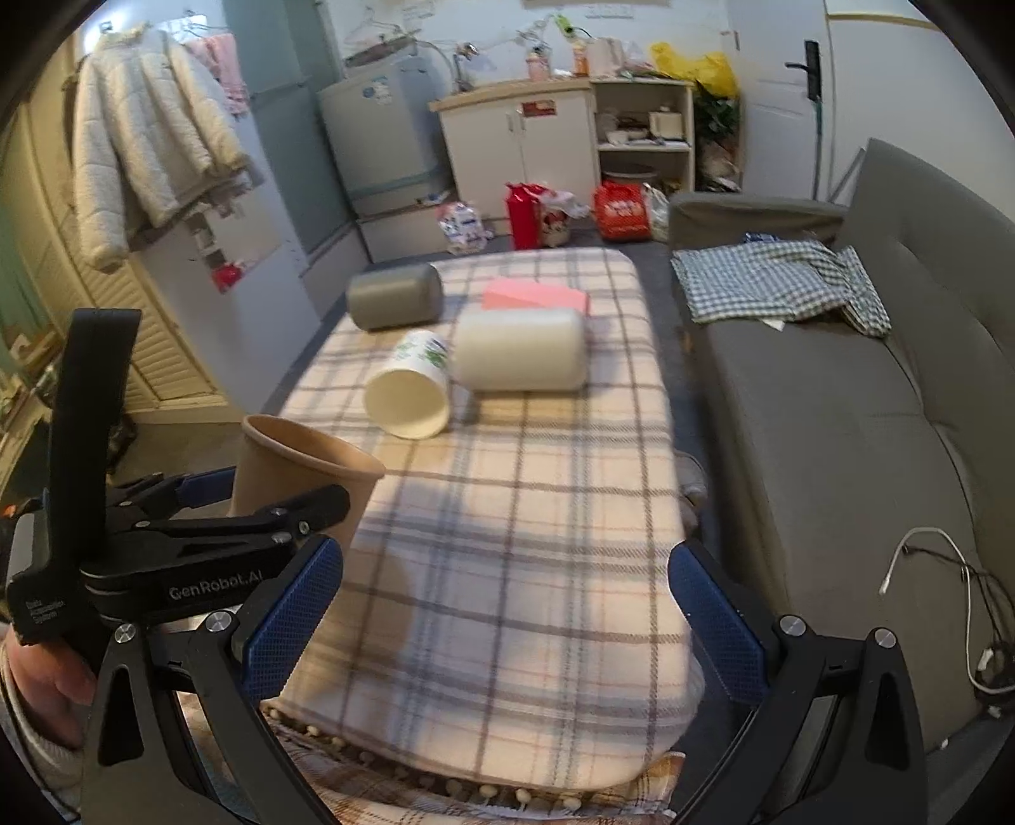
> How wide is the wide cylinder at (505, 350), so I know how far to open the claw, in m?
approx. 0.066 m
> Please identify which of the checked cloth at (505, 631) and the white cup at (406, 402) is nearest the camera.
the checked cloth
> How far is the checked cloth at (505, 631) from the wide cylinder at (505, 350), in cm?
approx. 20.2 cm
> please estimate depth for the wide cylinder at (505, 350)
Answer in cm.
approx. 30.1 cm
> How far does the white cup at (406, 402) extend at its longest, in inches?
approx. 3.7 in
